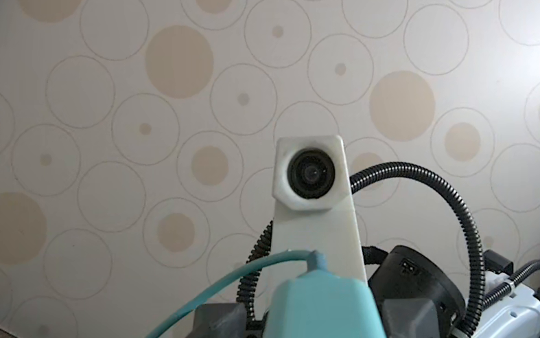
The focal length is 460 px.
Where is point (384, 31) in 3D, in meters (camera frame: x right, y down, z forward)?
(0.184, -0.202, 0.709)

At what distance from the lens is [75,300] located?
76.1cm

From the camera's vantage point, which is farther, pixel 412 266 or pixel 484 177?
pixel 484 177

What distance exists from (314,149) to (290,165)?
0.044ft

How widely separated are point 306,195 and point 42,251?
2.177 ft

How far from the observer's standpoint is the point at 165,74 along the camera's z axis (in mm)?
734

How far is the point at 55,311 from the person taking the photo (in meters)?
0.76

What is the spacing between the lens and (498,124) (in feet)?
2.31

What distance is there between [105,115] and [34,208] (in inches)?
6.80

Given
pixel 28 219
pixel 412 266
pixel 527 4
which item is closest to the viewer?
pixel 412 266

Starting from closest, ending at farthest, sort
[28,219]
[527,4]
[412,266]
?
[412,266] → [527,4] → [28,219]

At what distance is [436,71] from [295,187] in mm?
573

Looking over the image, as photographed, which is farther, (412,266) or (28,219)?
(28,219)

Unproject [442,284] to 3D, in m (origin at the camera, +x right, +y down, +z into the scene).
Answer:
(0.105, 0.065, 0.268)

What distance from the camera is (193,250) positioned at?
746 mm

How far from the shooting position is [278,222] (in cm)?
21.5

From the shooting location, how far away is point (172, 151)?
2.429 ft

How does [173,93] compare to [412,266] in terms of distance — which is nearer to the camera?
[412,266]

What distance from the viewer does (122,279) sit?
2.477 feet

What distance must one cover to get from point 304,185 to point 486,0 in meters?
0.64

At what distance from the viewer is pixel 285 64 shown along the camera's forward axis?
0.72m

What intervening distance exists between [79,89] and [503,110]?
0.67 meters

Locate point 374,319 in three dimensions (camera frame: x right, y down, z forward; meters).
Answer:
(0.023, 0.031, 0.099)
